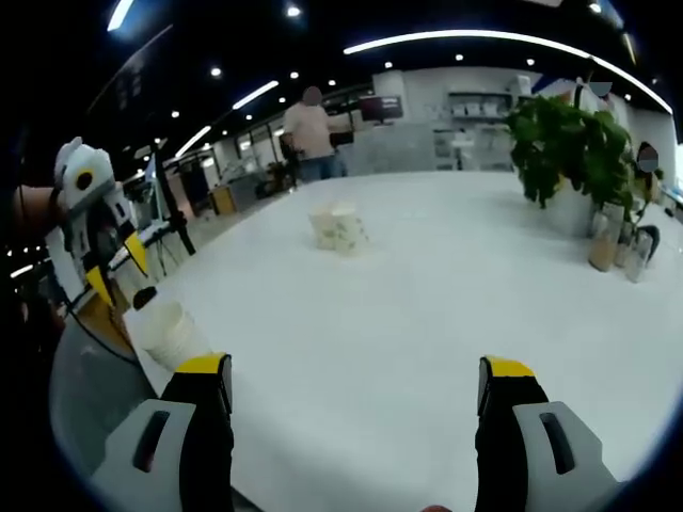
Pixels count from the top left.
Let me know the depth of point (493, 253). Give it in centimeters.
~33.5 cm
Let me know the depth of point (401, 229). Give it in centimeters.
~47.9 cm
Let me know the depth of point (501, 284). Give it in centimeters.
~26.9 cm
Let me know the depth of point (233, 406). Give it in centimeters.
~18.5 cm
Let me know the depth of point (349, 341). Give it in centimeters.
~25.0 cm
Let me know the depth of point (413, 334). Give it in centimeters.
~24.0 cm
